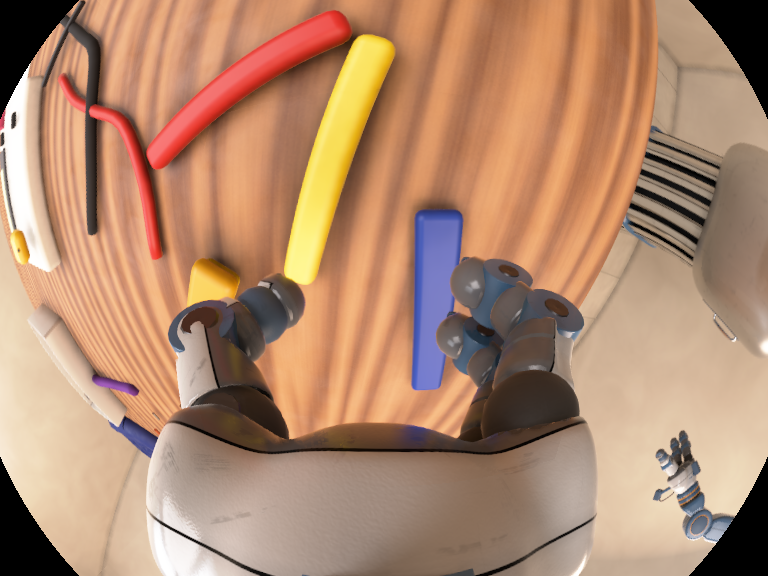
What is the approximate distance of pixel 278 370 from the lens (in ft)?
0.890

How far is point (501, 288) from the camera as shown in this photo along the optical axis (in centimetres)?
8.3

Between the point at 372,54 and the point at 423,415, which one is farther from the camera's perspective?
the point at 423,415

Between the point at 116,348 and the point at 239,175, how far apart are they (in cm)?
49.3

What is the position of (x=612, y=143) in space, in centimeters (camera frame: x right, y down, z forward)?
(19.1, -12.1, 12.4)

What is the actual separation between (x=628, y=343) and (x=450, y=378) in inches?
57.88

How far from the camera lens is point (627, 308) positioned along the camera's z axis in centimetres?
97.3

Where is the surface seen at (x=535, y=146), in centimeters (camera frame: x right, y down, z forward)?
(10.8, -10.1, 13.8)

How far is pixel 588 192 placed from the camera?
15.1 centimetres

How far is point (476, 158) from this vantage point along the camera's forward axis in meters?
0.147

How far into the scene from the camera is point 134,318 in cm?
23.7

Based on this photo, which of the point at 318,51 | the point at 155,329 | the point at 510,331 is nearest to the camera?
the point at 510,331

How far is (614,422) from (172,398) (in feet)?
6.250

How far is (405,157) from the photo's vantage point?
0.149 meters

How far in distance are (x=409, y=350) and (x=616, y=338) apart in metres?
1.573

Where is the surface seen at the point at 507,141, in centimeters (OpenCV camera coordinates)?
(8.4, -10.0, 13.8)

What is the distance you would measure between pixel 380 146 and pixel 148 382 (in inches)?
23.87

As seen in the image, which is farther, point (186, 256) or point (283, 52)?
point (186, 256)

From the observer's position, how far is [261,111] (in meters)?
0.127

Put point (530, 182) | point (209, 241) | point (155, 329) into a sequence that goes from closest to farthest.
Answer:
point (530, 182) < point (209, 241) < point (155, 329)

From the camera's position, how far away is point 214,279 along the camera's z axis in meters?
0.149

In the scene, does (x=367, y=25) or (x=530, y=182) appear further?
(x=530, y=182)

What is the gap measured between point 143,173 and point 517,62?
0.301 m
